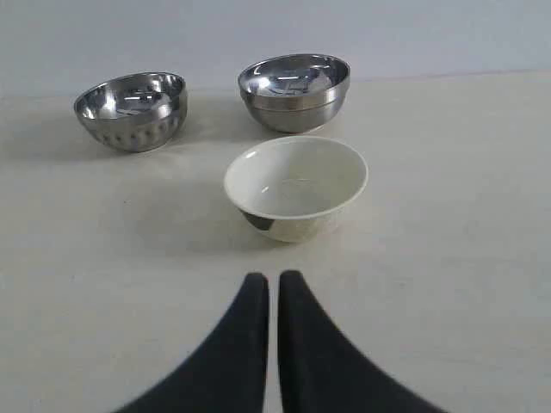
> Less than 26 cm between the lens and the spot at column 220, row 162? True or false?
False.
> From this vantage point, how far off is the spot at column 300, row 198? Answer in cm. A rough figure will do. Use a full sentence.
The spot at column 300, row 198 lies at roughly 43 cm from the camera.
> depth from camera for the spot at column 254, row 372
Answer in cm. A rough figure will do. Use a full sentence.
The z-distance from the camera to the spot at column 254, row 372 is 7 cm.
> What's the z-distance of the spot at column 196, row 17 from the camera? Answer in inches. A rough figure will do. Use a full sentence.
The depth of the spot at column 196, row 17 is 25 in.
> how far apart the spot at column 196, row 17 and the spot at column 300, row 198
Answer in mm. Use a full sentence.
The vector from the spot at column 196, row 17 to the spot at column 300, row 198 has a length of 360 mm.
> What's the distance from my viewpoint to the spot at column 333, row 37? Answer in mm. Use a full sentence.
The spot at column 333, row 37 sits 622 mm from the camera.
